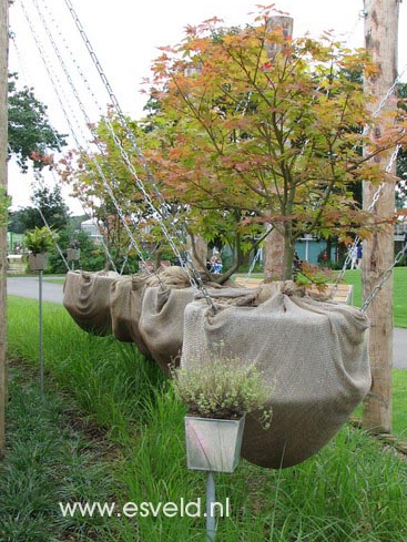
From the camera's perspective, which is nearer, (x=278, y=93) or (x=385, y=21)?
(x=278, y=93)

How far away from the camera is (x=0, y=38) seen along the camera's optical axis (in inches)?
185

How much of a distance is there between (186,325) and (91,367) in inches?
119

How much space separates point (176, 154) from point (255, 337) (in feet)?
4.54

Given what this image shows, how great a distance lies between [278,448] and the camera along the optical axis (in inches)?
95.6

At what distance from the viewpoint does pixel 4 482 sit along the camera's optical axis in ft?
11.5

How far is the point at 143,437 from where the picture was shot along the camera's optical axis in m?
3.45

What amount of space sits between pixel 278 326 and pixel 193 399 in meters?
0.43

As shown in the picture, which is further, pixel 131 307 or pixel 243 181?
pixel 131 307

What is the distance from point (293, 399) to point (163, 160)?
1.84 m

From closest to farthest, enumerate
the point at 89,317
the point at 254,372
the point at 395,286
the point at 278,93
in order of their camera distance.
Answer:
1. the point at 254,372
2. the point at 278,93
3. the point at 89,317
4. the point at 395,286

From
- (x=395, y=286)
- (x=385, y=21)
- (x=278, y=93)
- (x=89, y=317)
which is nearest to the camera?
(x=278, y=93)

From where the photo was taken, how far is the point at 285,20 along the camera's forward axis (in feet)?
14.6

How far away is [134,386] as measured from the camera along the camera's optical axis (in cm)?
503

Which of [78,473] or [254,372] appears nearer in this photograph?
[254,372]

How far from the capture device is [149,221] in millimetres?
5747

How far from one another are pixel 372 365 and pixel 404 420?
77 centimetres

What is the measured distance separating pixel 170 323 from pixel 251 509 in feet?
3.23

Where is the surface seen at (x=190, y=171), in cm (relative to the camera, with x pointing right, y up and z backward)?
(-6, 47, -342)

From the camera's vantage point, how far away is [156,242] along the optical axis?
611 cm

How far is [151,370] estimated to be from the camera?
5113 mm

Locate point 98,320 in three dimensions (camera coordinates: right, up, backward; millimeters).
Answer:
(-843, -400, -5883)

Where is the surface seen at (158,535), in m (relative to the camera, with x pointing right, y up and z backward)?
(-0.15, -0.88, -2.44)
